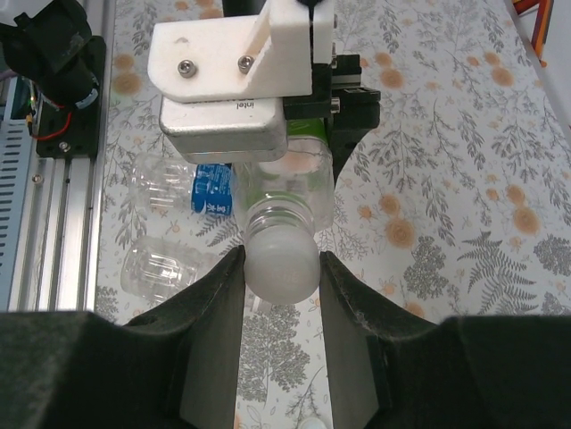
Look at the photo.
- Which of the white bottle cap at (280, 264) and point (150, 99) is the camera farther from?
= point (150, 99)
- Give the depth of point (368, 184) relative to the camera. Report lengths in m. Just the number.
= 0.490
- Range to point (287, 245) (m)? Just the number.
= 0.137
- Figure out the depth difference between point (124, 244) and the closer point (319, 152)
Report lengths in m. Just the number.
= 0.240
